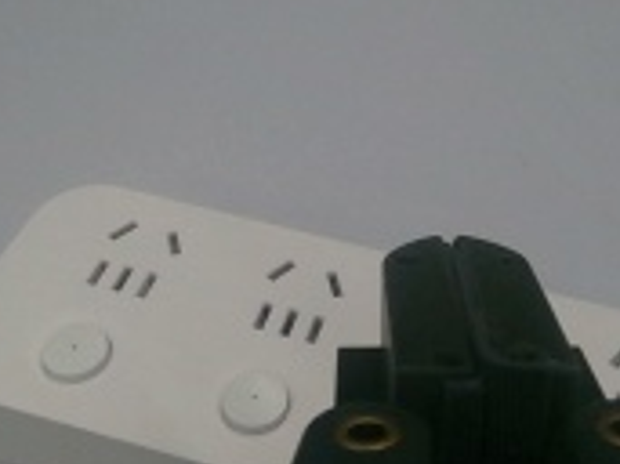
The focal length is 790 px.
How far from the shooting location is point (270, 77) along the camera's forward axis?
29.7 cm

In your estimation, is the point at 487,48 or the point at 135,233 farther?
the point at 487,48

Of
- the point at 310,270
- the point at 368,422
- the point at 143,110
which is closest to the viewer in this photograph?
the point at 368,422

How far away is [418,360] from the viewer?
0.251ft

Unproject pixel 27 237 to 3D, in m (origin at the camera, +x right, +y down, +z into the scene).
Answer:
(-0.070, 0.002, 0.201)

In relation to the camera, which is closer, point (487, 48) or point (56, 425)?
point (56, 425)

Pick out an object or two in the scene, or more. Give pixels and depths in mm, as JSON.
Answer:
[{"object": "round switch button", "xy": [255, 404], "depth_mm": 168}]

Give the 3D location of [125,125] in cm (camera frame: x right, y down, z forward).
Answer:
(-6.3, -3.7, 27.8)

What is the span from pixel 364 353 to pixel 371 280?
0.103 m

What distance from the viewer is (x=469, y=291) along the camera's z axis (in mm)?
88

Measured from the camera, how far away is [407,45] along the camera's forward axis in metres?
0.313

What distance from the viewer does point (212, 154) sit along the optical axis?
26.9 centimetres

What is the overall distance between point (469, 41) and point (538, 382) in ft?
0.856

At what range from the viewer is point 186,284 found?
0.191 meters

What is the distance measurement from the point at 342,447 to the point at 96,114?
0.234 meters

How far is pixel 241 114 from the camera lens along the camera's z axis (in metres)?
0.283

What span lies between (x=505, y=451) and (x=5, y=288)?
5.78 inches

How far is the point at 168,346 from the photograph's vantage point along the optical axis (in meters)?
0.180
